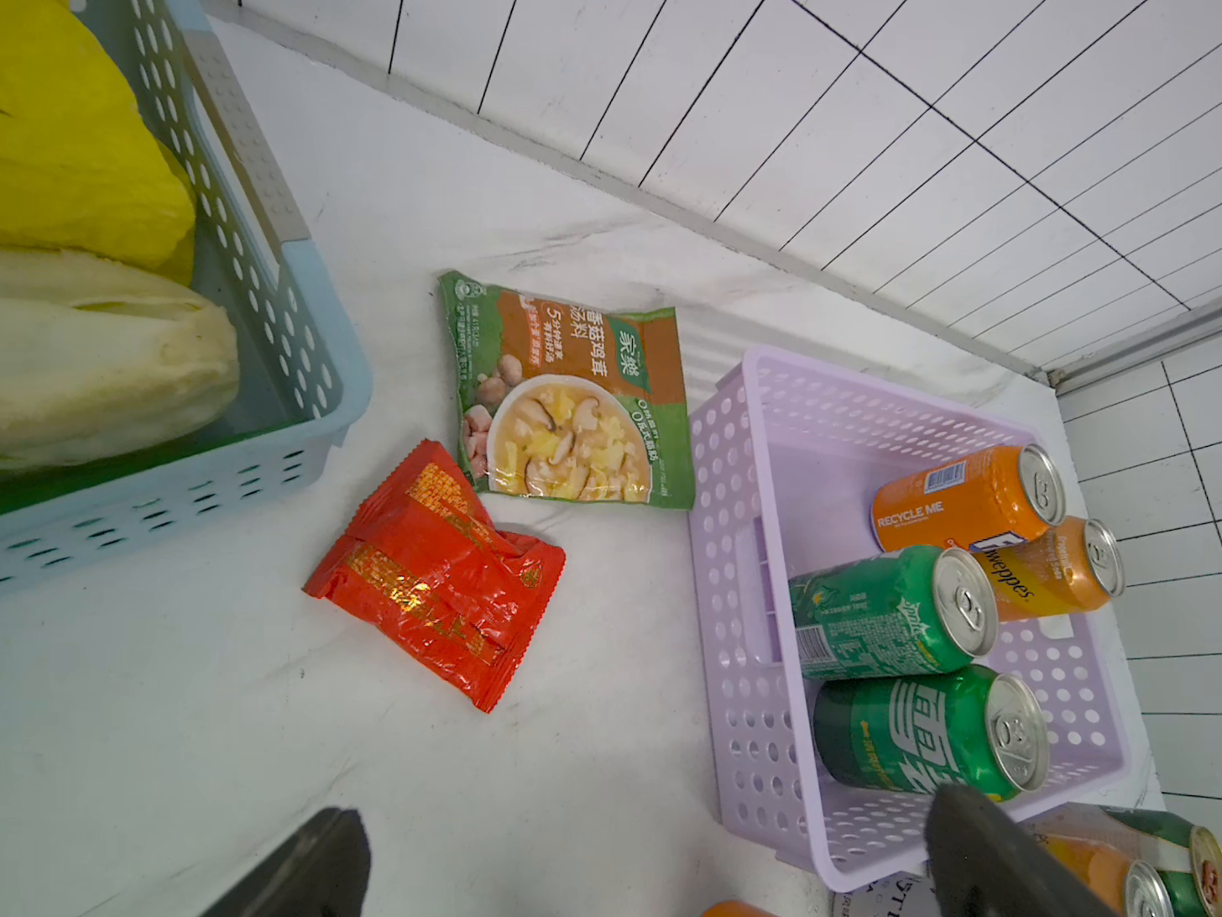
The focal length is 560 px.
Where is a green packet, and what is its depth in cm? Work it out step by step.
Location: (572, 393)
Edge pixels: (558, 498), (573, 304)
Apparent span = √((573 - 558)² + (498 - 304)²) = 195 px
True span ≈ 11.6 cm
Depth = focal length · true span / apparent span = 560 · 11.6 / 195 = 33.3 cm
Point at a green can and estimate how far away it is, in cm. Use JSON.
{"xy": [897, 614], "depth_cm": 29.1}
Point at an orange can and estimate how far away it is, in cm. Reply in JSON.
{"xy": [986, 501], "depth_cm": 37.2}
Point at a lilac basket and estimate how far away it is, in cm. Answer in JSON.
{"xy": [807, 432], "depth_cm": 41.4}
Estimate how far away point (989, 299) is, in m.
0.592
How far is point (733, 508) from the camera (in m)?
0.315
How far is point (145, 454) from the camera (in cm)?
20.6
